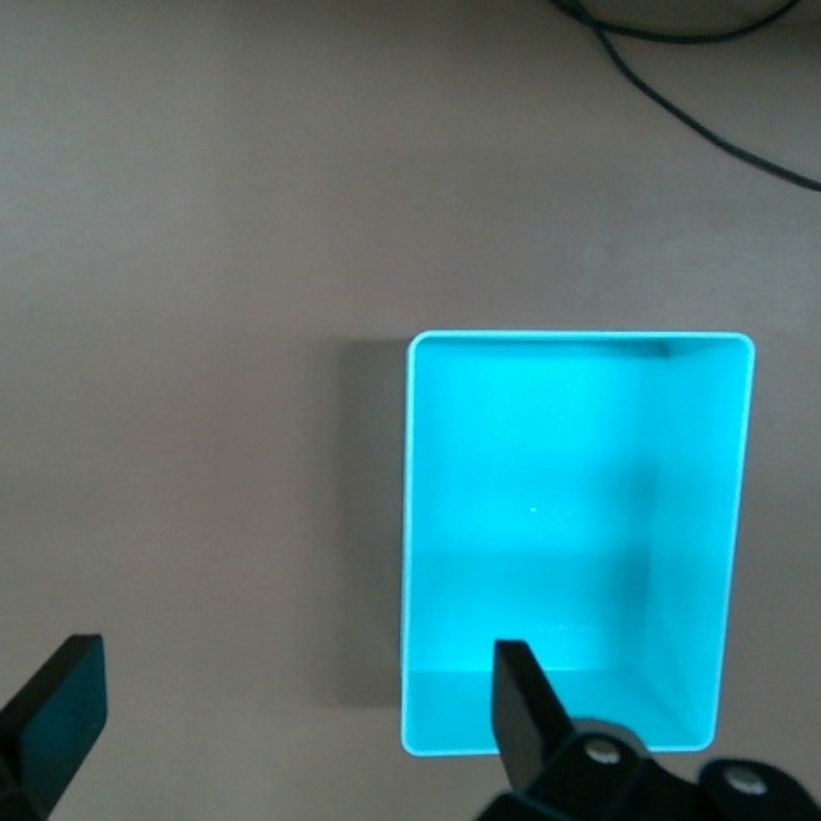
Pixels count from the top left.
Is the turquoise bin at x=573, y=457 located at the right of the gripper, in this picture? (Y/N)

Y

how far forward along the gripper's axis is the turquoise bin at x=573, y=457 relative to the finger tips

39 cm

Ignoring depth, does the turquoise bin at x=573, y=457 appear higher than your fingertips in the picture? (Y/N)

Y

